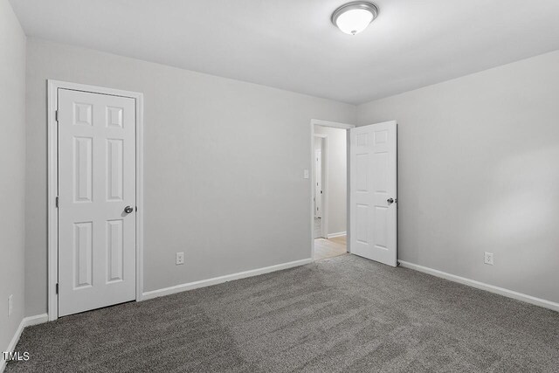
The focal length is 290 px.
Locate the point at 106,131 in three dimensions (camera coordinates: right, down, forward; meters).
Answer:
(-1.60, -0.51, 2.65)

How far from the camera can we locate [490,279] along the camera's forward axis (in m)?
3.08

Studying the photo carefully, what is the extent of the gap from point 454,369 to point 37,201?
131 inches

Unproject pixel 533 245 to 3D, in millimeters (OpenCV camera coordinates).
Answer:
(2455, 575, 2771)

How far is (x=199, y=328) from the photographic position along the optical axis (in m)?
2.31

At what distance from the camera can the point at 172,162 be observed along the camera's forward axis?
3008 mm

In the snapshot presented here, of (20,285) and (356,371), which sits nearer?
(356,371)

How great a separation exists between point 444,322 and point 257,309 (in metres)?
1.60

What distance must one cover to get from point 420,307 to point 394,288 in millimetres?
472

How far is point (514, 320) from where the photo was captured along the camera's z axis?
2438mm

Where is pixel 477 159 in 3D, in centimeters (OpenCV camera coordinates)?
(219, -30, 317)

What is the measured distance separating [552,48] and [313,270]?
3.31 metres

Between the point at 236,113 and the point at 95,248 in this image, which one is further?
the point at 236,113

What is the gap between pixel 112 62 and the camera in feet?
8.85

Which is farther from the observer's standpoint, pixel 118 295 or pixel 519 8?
pixel 118 295

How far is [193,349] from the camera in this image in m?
2.03

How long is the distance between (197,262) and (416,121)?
10.6ft

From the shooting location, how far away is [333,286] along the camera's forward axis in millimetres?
3201

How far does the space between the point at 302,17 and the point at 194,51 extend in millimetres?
1125

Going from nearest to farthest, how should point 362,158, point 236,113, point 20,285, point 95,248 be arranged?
point 20,285 < point 95,248 < point 236,113 < point 362,158

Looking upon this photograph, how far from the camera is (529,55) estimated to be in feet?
8.89

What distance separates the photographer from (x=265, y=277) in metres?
3.50

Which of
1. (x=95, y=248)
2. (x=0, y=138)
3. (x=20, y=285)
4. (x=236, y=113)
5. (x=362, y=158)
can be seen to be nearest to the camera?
(x=0, y=138)
